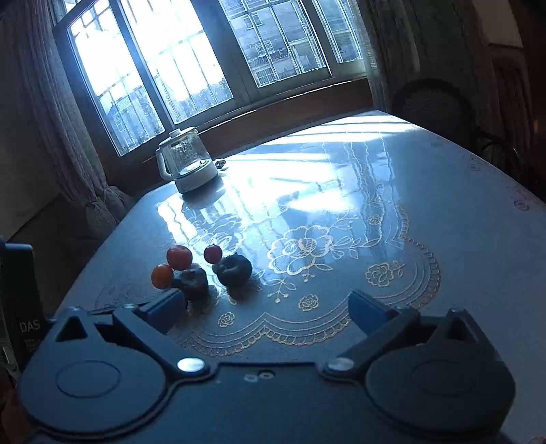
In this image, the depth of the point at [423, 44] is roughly 77.3cm.
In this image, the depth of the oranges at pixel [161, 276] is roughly 34.4cm.
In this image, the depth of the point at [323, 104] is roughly 108.5cm.
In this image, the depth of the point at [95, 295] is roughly 42.9cm.
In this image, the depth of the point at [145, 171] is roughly 131.3cm.
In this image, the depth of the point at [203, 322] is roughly 27.6cm.
